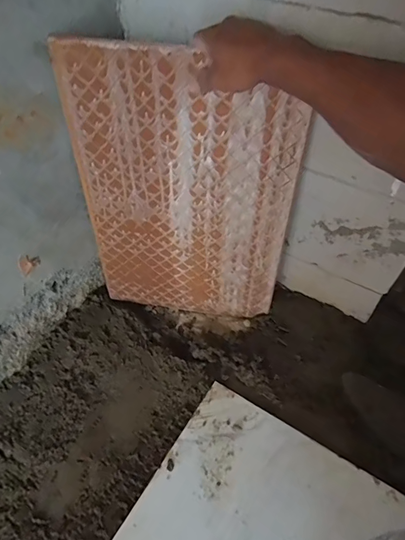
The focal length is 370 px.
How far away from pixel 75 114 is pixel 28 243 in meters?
0.208

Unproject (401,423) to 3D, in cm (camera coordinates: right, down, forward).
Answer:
(31.6, 24.4, 58.9)

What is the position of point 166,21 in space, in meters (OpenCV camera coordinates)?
(-0.049, -0.342, 0.511)

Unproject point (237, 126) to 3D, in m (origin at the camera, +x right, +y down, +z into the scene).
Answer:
(0.047, -0.192, 0.494)

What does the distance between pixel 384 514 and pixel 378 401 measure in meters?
0.157

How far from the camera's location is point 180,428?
0.624 meters

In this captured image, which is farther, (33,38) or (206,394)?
(206,394)

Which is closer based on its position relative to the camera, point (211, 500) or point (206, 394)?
point (211, 500)

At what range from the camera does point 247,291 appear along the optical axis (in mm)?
716

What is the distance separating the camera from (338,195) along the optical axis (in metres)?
0.558

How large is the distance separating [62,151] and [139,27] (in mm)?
210

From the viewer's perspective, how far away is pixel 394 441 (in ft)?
1.907

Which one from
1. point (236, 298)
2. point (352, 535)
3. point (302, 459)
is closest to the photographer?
point (352, 535)

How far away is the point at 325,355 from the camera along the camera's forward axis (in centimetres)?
69.1

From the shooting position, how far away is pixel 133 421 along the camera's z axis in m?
0.639

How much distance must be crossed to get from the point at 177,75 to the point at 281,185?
205 millimetres

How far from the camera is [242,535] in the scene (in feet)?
1.715

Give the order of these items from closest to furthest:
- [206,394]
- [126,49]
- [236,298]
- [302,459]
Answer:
1. [126,49]
2. [302,459]
3. [206,394]
4. [236,298]

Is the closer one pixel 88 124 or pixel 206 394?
pixel 88 124

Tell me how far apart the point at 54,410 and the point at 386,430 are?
1.833 feet

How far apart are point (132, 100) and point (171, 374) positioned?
46.2cm

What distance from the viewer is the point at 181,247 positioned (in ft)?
2.193

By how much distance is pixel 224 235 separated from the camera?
0.628 meters
